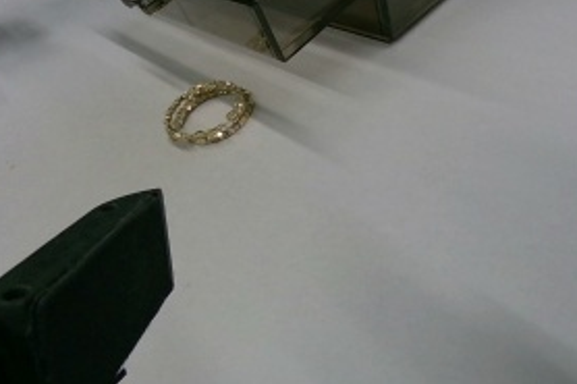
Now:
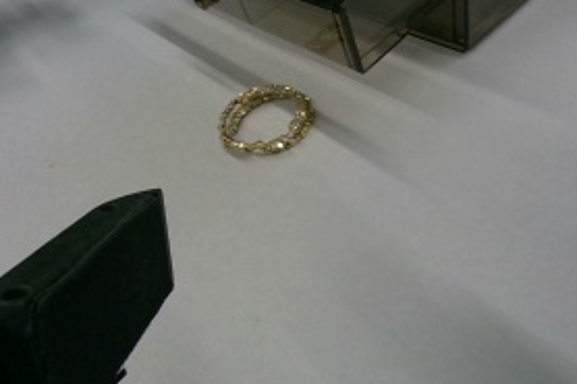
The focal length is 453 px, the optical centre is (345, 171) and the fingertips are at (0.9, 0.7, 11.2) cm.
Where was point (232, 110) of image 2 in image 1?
[178, 106]
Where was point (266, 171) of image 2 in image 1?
[208, 159]
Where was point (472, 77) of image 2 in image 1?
[398, 65]
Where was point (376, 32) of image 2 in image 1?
[298, 25]
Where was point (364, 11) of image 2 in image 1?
[283, 6]
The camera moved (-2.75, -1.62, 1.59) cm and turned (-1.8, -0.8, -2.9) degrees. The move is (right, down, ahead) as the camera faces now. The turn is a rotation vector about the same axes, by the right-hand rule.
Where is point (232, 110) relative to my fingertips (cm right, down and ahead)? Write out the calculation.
Match in image 1: (178, 106)
Lens distortion: small
Corrected for the turn = (178, 106) rotated by (1.8, 0.8, 2.9) degrees = (188, 84)
Shift in x = 188 − 232 = -44 px
Pixels from centre = 188 − 345 = -157 px
Depth = (focal length × move right − pixels from centre × move ahead) / shift = (453 × (-2.75) − (-157) × 1.59) / (-44) = (-1245.75 − (-249.63)) / (-44) = -996.12 / (-44) = 22.6 cm
Right of the camera = (x − centre x) × depth / focal length = (232 − 345) × 22.6 / 453 = -5.6 cm
Down from the camera = (y − centre y) × depth / focal length = (110 − 171) × 22.6 / 453 = -3.0 cm
Offset = (right, down, depth) − fingertips = (-5.6, -3.0, 22.6) − (0.9, 0.7, 11.2) = (-6.5, -3.7, 11.4) cm
Would the fingertips close on that exact spot? no
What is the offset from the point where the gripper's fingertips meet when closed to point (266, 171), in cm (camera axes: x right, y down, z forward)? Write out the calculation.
Match in image 1: (208, 159)
Lens distortion: small
Corrected for the turn = (208, 159) rotated by (1.8, 0.8, 2.9) degrees = (216, 138)
Shift in x = 216 − 266 = -50 px
Pixels from centre = 216 − 345 = -129 px
Depth = (focal length × move right − pixels from centre × move ahead) / shift = (453 × (-2.75) − (-129) × 1.59) / (-50) = (-1245.75 − (-205.11)) / (-50) = -1040.64 / (-50) = 20.8 cm
Right of the camera = (x − centre x) × depth / focal length = (266 − 345) × 20.8 / 453 = -3.6 cm
Down from the camera = (y − centre y) × depth / focal length = (171 − 171) × 20.8 / 453 = 0.0 cm
Offset = (right, down, depth) − fingertips = (-3.6, 0.0, 20.8) − (0.9, 0.7, 11.2) = (-4.5, -0.7, 9.6) cm
Would the fingertips close on that exact spot? no
